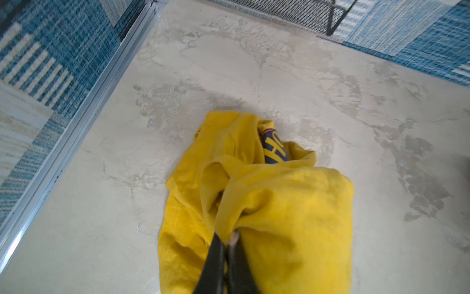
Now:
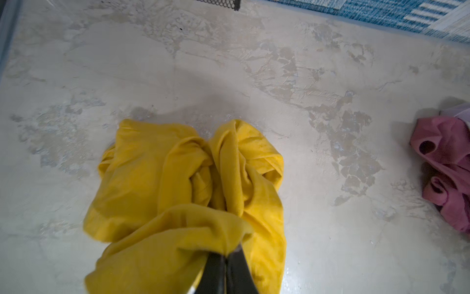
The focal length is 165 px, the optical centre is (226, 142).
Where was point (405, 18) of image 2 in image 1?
[454, 71]
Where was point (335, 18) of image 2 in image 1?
[391, 62]
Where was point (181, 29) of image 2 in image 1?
[267, 48]
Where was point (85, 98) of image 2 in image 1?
[189, 83]
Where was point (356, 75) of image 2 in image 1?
[415, 107]
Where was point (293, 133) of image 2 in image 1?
[360, 144]
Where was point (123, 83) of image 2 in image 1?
[220, 78]
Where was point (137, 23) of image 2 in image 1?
[236, 40]
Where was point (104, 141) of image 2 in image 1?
[200, 118]
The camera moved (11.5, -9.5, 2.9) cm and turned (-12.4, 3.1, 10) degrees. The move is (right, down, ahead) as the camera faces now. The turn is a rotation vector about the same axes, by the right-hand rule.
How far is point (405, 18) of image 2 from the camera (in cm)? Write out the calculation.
Match in image 1: (454, 71)
Lens distortion: small, but non-square pixels can throw off triangulation
Depth by eye ≈ 35.3 cm
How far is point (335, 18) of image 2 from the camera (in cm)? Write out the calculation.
Match in image 1: (391, 62)
Lens distortion: small, but non-square pixels can throw off triangulation
Depth by eye ≈ 33.9 cm
